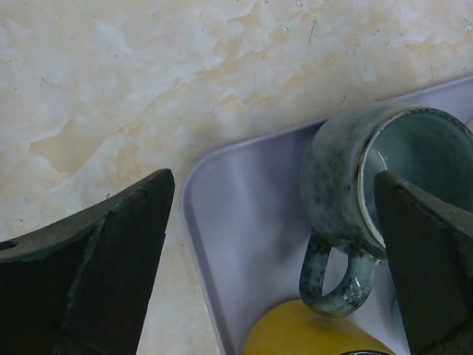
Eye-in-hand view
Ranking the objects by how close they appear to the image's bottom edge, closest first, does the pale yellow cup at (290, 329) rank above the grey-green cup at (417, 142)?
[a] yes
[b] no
a
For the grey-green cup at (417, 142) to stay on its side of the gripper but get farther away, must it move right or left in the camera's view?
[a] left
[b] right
b
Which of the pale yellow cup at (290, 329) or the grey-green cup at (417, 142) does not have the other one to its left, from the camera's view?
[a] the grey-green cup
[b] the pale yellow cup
b
